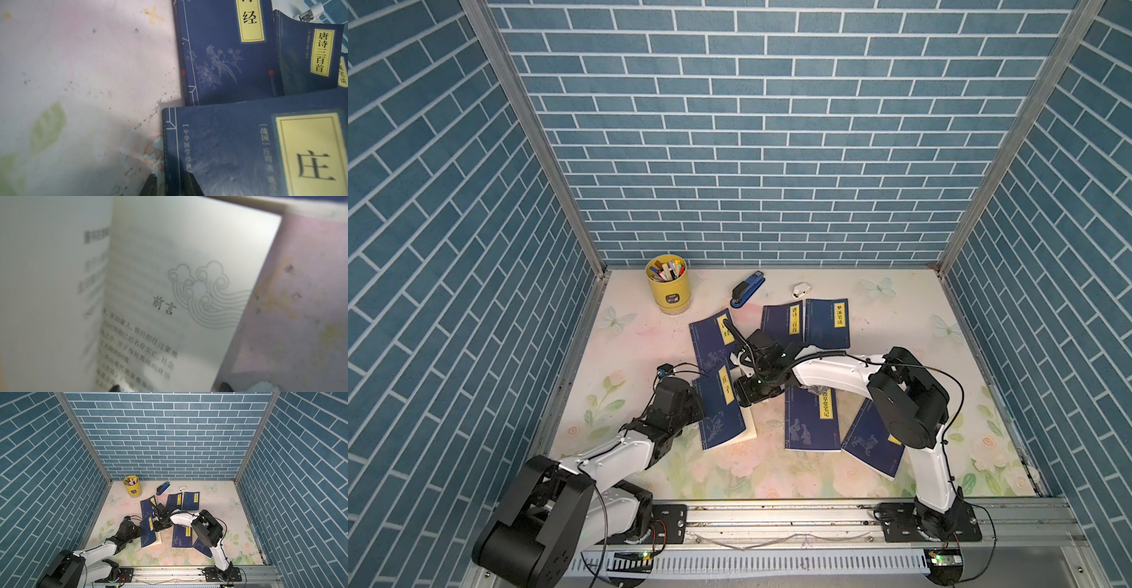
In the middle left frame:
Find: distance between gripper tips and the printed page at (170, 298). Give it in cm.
4.2 cm
